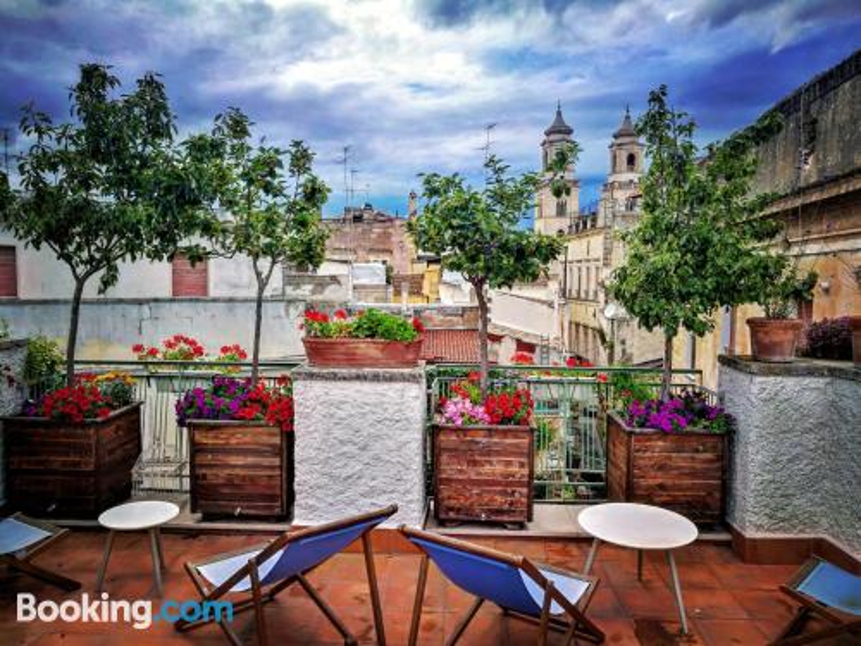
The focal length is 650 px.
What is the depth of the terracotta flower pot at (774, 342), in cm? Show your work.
Edge pixels: (747, 324), (802, 324)
True size ≈ 34.6 cm
Apparent size = 802 - 747 = 55 px
Distance from the camera = focal length · true size / apparent size = 650 · 34.6 / 55 = 408.9 cm
